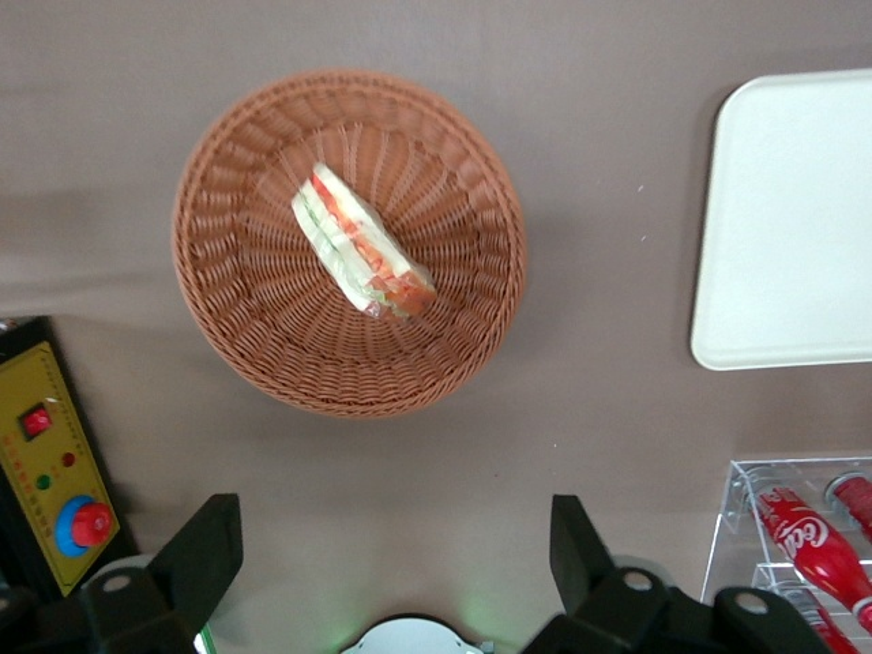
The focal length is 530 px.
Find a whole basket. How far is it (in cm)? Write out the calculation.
Pixel: (220, 300)
Edge pixels: (173, 243), (525, 243)
Apparent span = 525 - 173 = 352 px
Physical span ≈ 28.9 cm
Distance from the camera = focal length × physical span / apparent span = 530 × 28.9 / 352 = 43.5 cm
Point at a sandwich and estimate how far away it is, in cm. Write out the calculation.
Pixel: (361, 243)
Edge pixels: (329, 273), (383, 225)
Apparent span = √((383 - 329)² + (273 - 225)²) = 72 px
Physical span ≈ 5.3 cm
Distance from the camera = focal length × physical span / apparent span = 530 × 5.3 / 72 = 39.0 cm
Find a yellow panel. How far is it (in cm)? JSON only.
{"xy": [48, 463], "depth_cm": 49.3}
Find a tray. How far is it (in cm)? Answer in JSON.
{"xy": [792, 220], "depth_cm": 47.7}
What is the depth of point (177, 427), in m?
0.560
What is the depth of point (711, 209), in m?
0.473
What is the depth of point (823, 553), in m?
0.475
